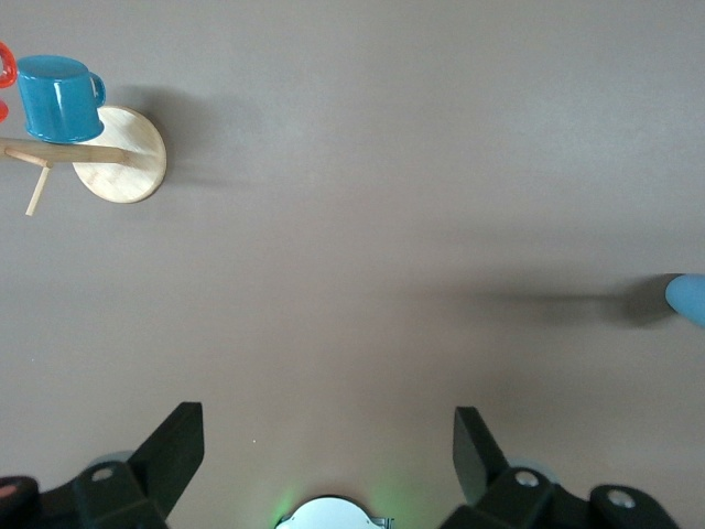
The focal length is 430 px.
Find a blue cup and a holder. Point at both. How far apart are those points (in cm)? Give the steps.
Blue cup: at (62, 94), depth ~ 43.3 cm
Holder: at (121, 164), depth ~ 58.6 cm
Gap in the image plane ~ 4.2 cm
Depth gap = 58.6 - 43.3 = 15.3 cm
Total distance = sqrt(gap in the image plane**2 + depth gap**2) = sqrt(4.2**2 + 15.3**2) = 15.9 cm
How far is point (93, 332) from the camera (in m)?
0.656
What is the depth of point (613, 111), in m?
0.574
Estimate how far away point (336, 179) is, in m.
0.600
